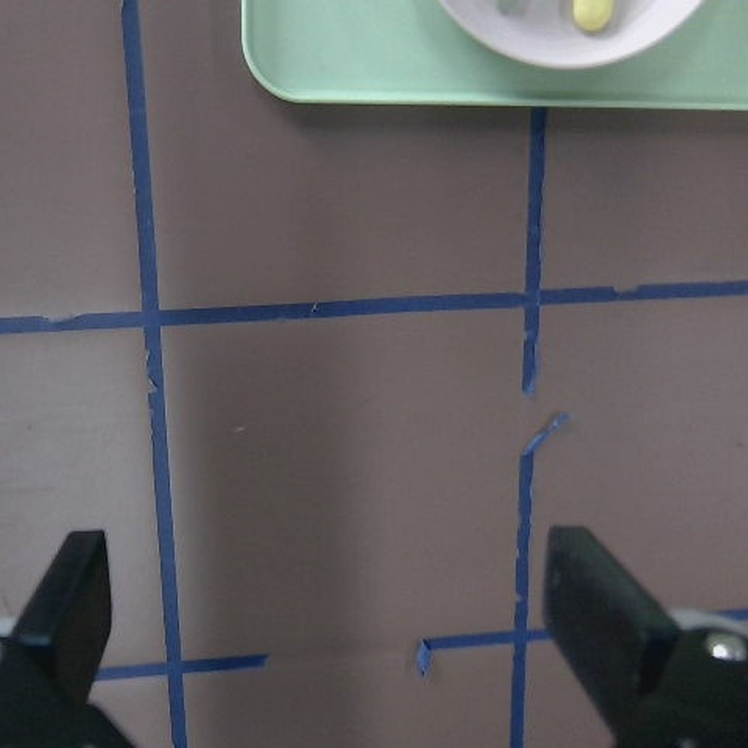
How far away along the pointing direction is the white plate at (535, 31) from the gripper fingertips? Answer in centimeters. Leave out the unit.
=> 31.6
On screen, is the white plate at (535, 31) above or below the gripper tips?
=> above
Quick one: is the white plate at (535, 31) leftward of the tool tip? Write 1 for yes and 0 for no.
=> 0
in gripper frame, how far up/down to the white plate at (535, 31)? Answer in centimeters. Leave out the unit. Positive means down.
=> -17.9
